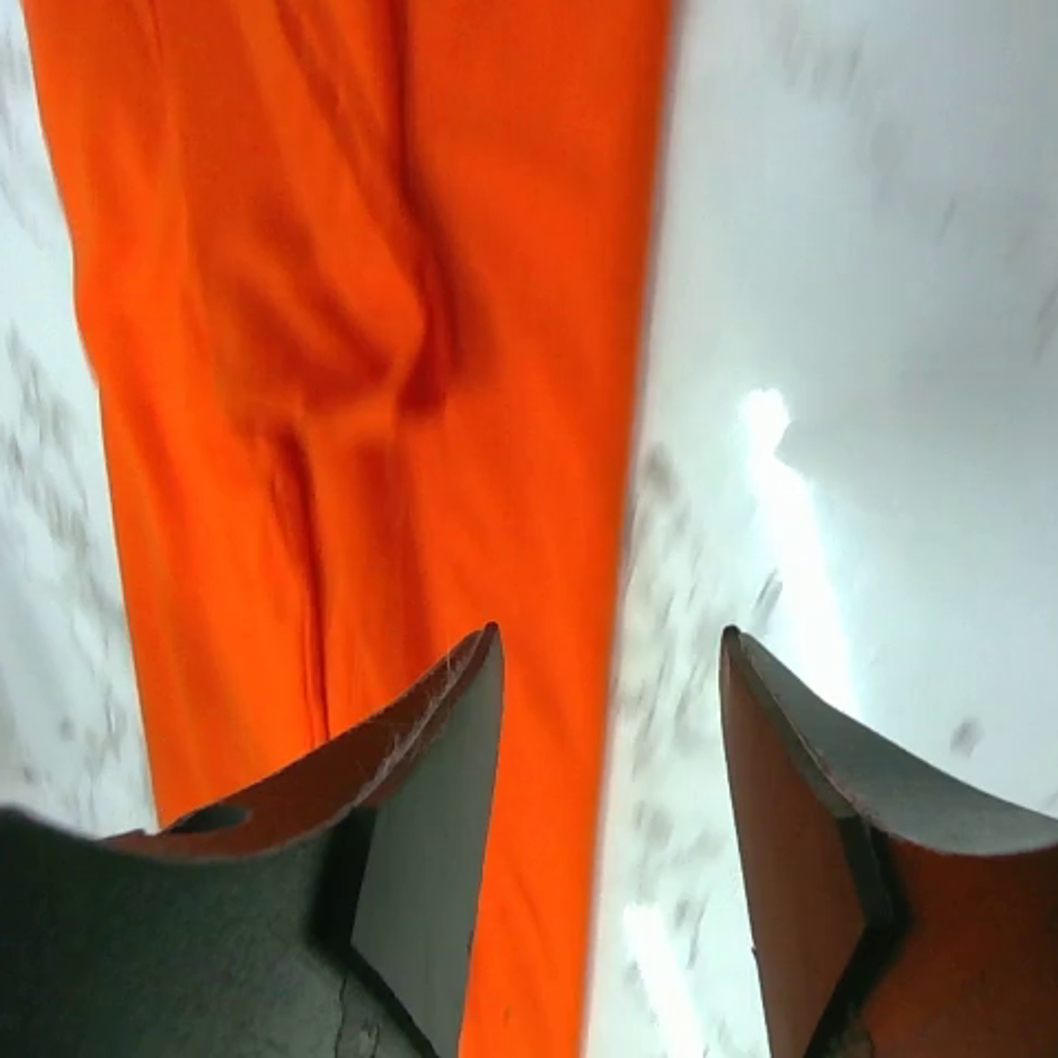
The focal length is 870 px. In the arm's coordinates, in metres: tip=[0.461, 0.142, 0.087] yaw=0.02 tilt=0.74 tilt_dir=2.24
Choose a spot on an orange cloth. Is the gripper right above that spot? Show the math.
Orange cloth: at (355, 219)
Spot straight below the gripper: (754, 538)
Gap right in the picture ≈ -0.101 m
Gap up in the picture ≈ 0.076 m
Picture right, in the arm's axes = (cos(yaw), sin(yaw)) = (cos(0.02), sin(0.02)) = (1.000, 0.020)
Picture up, in the arm's axes = (-sin(yaw), cos(yaw)) = (-0.020, 1.000)
Move = gap right * picture right + gap up * picture up = -0.101 * (1.000, 0.020) + 0.076 * (-0.020, 1.000) = (-0.103, 0.074) m
Target = tip + move = (0.461, 0.142) + (-0.103, 0.074) = (0.358, 0.216) m
Length of the move = sqrt((-0.103)^2 + 0.074^2) = 0.127 m
Lined up (within 0.02 m)? 0.127 >= 0.02, so no
